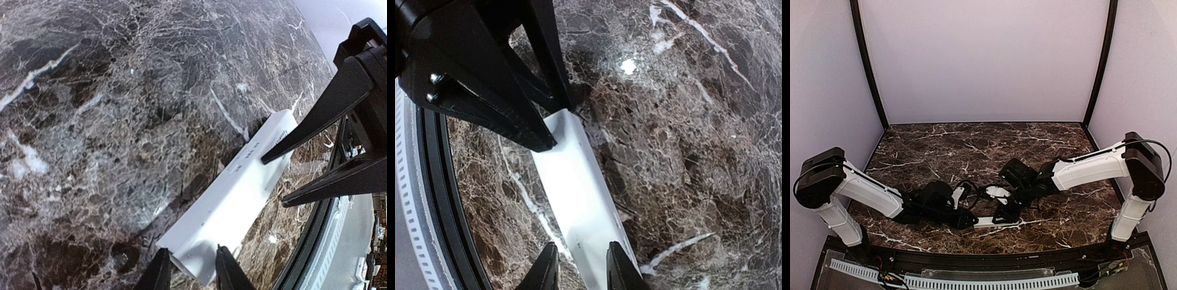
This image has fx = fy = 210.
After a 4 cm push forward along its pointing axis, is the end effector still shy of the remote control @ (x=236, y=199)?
no
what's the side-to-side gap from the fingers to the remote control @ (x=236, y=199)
right: 2.3 cm
